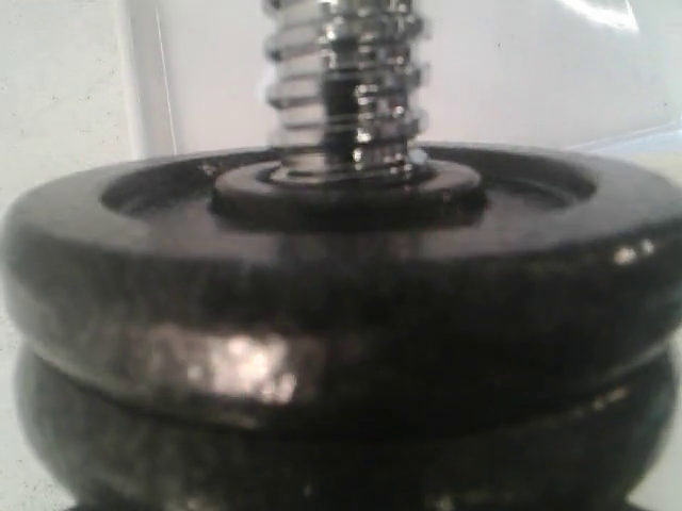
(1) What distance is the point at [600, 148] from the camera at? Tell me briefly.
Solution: About 0.234 metres from the camera.
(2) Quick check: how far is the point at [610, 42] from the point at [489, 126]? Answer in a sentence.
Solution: It's about 0.073 metres.
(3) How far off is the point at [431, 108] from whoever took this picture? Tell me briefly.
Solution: Depth: 0.247 metres.
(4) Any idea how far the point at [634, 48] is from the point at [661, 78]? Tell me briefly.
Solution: Somewhere around 0.019 metres.
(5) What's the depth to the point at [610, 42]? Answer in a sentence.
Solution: Its depth is about 0.251 metres.
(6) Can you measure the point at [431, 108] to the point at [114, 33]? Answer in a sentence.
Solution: I'd say 0.165 metres.
